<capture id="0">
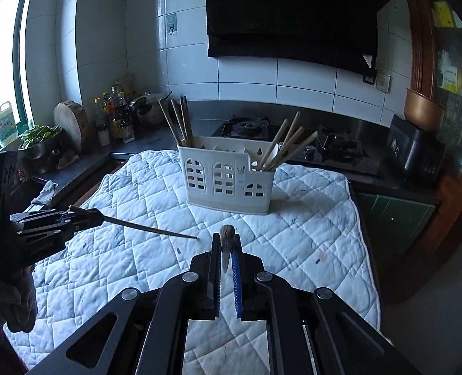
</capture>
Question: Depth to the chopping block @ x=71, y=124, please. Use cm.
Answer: 66.0

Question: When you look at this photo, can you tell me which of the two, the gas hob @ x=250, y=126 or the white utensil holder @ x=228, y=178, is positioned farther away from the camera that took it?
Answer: gas hob

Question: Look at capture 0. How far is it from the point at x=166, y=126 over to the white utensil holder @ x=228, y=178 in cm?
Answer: 80.6

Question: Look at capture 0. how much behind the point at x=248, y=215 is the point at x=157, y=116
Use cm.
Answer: 57.9

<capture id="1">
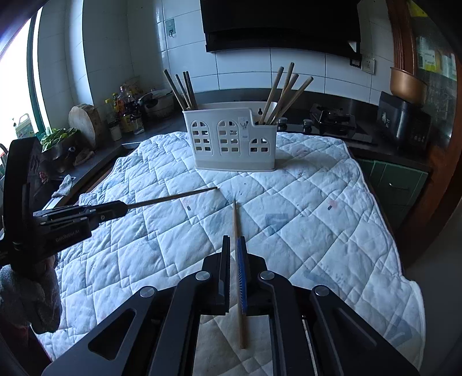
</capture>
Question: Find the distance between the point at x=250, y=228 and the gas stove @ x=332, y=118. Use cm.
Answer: 72.8

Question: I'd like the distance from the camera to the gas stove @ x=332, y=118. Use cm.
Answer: 67.3

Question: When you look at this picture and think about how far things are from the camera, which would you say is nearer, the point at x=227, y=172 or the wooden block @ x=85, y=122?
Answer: point at x=227, y=172

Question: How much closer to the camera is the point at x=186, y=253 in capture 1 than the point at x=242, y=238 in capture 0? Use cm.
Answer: 11.8

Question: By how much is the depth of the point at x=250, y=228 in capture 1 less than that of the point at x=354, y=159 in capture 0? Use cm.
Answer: 43.2

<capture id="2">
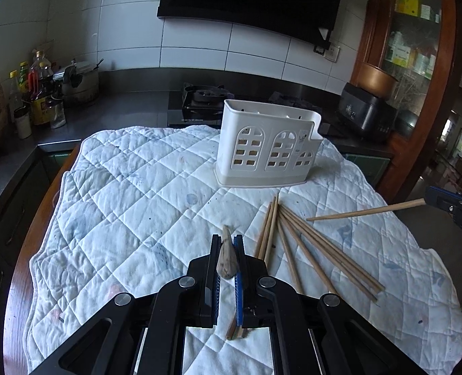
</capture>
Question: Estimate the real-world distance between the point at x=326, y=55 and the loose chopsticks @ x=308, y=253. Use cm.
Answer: 121.3

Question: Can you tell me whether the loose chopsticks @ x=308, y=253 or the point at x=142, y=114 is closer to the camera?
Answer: loose chopsticks @ x=308, y=253

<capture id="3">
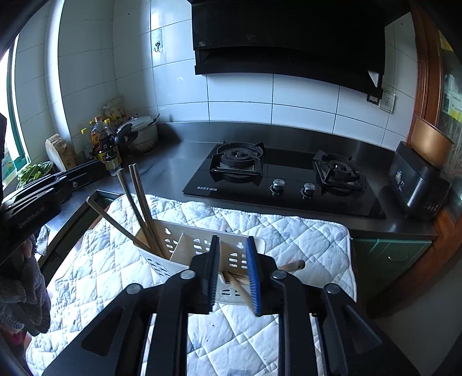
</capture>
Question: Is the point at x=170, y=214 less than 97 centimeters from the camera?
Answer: Yes

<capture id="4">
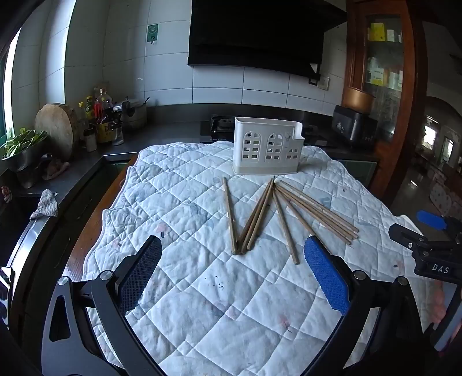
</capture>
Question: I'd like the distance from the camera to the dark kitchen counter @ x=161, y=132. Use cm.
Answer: 86.2

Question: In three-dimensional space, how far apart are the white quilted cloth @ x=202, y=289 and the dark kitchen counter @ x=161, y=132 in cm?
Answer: 85.0

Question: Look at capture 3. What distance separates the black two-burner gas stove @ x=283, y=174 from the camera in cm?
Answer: 67.5

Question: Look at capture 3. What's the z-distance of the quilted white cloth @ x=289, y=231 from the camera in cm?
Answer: 42.1

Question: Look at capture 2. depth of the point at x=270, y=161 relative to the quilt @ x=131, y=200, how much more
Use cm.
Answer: 4.9

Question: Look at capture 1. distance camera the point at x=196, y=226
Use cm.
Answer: 28.3

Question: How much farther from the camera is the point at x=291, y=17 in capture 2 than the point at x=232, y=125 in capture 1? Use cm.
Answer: 41.5

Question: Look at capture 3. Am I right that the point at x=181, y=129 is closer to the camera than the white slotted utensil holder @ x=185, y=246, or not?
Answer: No

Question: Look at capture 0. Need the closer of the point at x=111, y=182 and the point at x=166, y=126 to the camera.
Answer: point at x=111, y=182

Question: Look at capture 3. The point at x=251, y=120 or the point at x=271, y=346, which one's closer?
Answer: point at x=271, y=346

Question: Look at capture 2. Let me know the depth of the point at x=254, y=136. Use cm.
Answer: 32.0

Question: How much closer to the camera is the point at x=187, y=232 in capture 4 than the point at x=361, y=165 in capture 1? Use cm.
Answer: 25.0

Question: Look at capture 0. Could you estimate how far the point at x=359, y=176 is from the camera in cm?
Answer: 60.1

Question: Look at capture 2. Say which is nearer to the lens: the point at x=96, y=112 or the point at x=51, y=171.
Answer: point at x=51, y=171

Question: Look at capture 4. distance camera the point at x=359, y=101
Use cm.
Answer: 79.1

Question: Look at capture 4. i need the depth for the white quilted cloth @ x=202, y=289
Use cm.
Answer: 20.7

